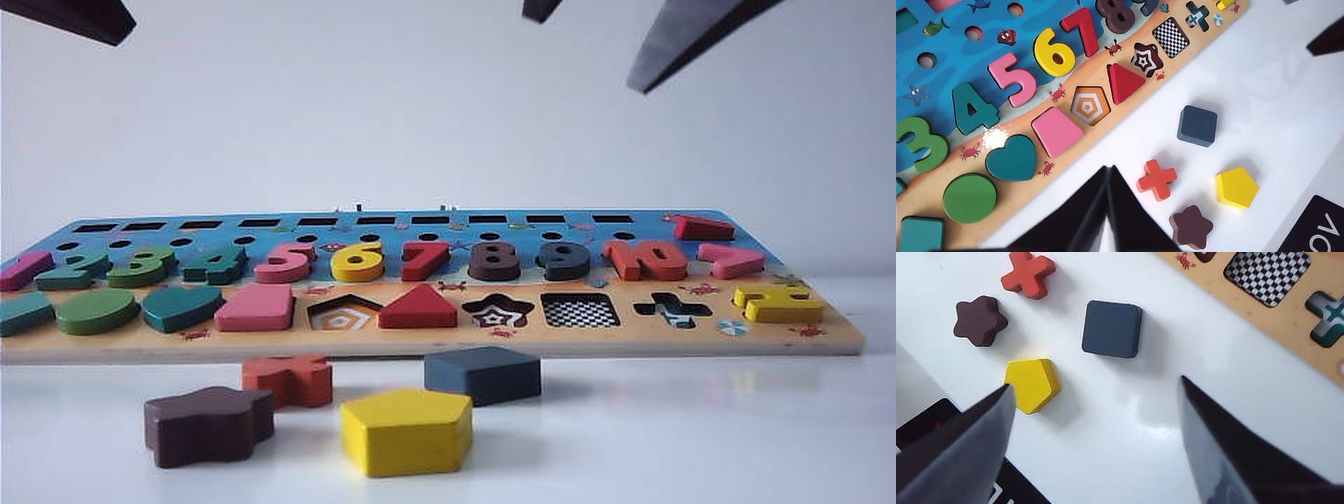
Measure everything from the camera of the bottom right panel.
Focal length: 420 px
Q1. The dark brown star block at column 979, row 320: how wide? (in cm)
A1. 3.4 centimeters

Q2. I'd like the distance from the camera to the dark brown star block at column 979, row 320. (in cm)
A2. 28.1 centimeters

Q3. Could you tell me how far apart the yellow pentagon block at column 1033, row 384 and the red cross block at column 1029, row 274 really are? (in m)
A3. 0.071 meters

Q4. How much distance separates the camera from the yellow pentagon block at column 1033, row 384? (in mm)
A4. 267 millimeters

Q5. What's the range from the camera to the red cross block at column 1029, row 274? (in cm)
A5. 27.3 centimeters

